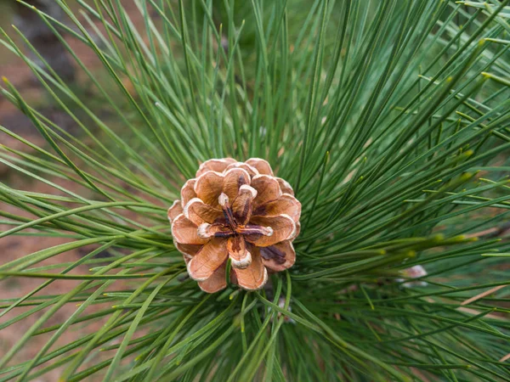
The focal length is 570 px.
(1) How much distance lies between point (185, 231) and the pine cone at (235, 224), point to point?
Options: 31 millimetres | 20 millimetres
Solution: 20 millimetres
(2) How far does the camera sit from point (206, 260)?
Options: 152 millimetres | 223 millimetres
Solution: 223 millimetres
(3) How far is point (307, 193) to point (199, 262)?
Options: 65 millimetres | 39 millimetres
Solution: 65 millimetres
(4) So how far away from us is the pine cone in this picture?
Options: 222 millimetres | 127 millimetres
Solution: 222 millimetres
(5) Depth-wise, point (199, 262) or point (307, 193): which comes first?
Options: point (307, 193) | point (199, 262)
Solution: point (199, 262)
